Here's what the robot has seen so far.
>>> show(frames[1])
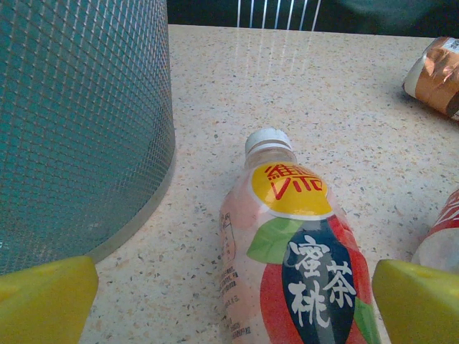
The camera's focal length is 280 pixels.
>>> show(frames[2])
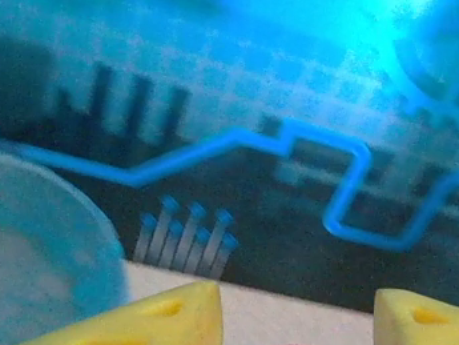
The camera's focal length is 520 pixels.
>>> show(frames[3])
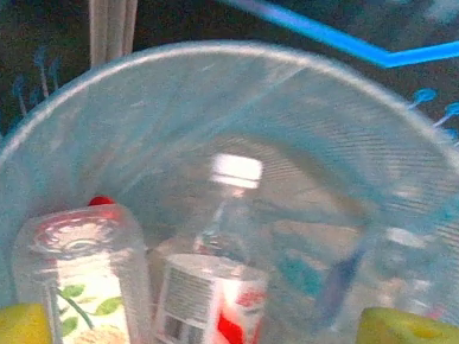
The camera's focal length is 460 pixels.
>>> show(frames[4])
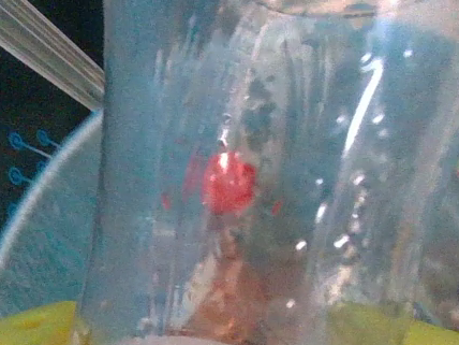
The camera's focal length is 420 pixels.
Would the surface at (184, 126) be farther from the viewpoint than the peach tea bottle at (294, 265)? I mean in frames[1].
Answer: Yes.
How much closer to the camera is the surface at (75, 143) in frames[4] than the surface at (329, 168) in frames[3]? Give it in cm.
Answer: 12.2
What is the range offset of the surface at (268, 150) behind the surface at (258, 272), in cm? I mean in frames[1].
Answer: 5.7
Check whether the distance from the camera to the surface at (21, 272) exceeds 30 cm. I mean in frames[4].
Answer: No.
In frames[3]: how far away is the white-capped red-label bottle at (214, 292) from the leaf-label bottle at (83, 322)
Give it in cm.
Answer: 9.4
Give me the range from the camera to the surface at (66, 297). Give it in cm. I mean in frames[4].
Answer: 20.9
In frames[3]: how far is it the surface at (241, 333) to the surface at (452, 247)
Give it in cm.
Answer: 12.5
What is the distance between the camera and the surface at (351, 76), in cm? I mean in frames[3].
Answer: 25.5
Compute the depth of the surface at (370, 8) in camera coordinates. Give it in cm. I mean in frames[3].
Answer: 42.4
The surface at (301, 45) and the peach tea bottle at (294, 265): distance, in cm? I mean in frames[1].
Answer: 35.5
